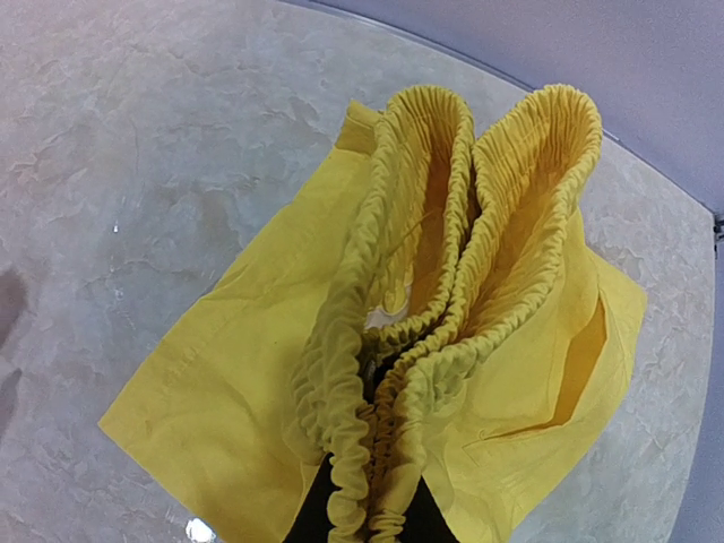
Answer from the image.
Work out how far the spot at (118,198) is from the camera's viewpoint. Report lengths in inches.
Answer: 9.1 in
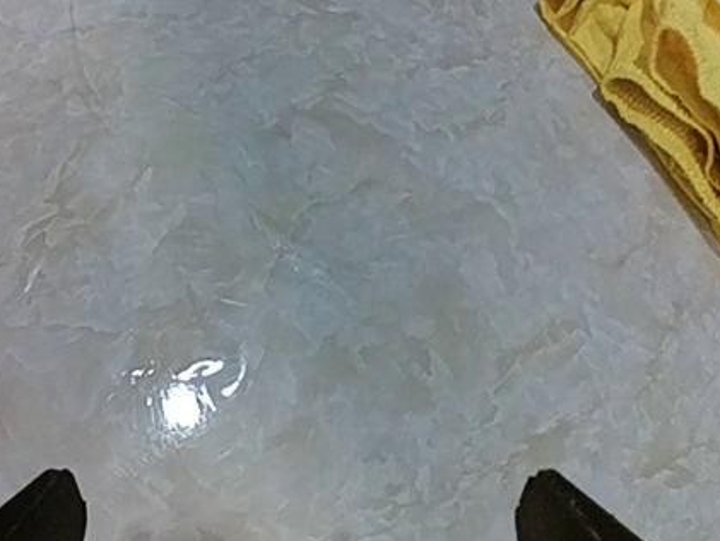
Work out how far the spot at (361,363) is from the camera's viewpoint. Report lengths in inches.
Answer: 11.5 in
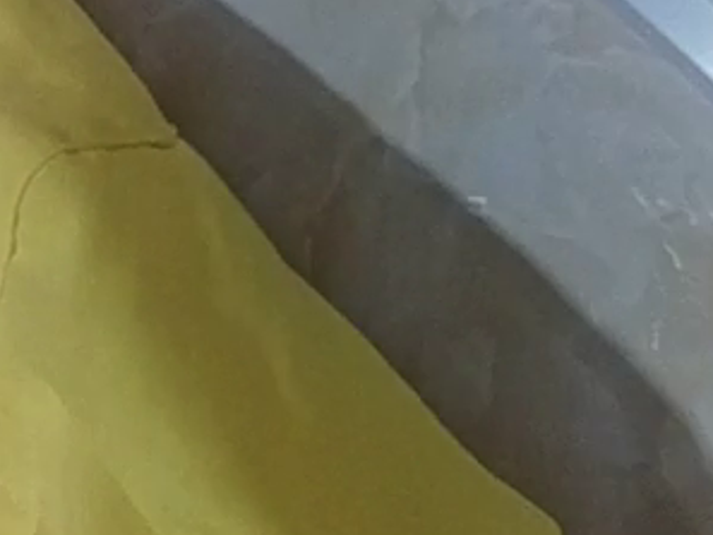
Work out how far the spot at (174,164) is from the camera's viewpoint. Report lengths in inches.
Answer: 4.5 in
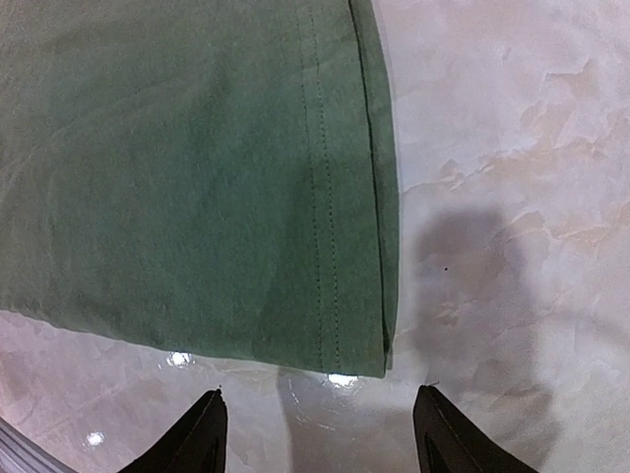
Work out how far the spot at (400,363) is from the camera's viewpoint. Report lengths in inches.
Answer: 4.7 in
